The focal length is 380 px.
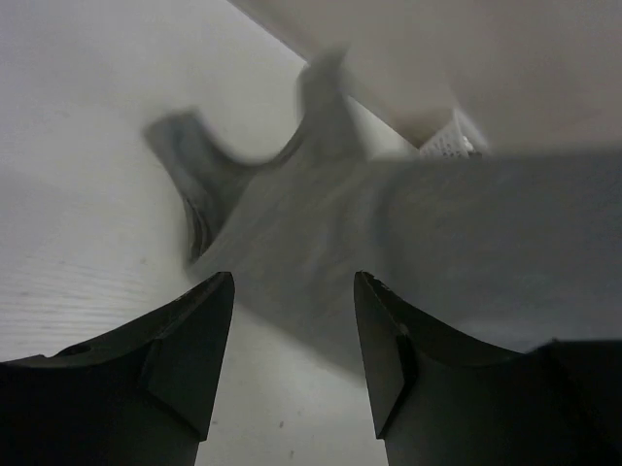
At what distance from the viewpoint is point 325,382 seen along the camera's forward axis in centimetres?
39.4

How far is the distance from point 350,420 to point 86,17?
45.7cm

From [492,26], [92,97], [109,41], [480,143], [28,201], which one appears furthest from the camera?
[480,143]

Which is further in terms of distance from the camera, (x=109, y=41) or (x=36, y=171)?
(x=109, y=41)

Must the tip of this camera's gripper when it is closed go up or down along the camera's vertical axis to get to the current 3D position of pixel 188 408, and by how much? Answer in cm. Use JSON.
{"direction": "down", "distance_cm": 2.7}

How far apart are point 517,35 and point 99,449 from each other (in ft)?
2.37

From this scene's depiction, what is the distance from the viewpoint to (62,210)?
0.26m

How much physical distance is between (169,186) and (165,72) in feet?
0.40

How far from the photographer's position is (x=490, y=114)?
75.8 cm

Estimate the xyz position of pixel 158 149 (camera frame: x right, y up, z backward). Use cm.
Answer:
(-12.8, 7.9, -33.3)

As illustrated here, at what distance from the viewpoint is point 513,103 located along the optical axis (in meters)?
0.73

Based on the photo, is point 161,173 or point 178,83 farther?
point 178,83

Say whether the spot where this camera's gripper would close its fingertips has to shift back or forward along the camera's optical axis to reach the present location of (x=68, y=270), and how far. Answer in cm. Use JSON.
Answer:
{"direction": "forward", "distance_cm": 10.2}

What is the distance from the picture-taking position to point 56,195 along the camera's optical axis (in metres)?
0.26

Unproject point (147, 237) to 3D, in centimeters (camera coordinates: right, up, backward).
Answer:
(-12.4, 0.1, -30.0)

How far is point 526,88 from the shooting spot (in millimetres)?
692

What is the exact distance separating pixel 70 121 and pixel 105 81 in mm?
55

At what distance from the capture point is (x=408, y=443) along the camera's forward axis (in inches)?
3.09

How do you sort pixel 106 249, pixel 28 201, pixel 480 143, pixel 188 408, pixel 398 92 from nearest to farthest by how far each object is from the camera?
pixel 188 408 → pixel 28 201 → pixel 106 249 → pixel 398 92 → pixel 480 143

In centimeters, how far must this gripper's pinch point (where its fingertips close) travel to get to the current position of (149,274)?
18.3

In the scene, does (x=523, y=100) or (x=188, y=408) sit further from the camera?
(x=523, y=100)

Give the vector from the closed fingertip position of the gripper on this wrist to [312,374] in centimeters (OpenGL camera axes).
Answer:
(1.3, -12.2, -23.5)

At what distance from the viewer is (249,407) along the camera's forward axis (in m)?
0.32

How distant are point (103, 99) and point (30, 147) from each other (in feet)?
0.25

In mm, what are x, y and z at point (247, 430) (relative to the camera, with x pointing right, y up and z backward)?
(-47, -159, -312)

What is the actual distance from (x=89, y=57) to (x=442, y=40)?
19.89 inches

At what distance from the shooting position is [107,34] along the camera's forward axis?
0.33 meters
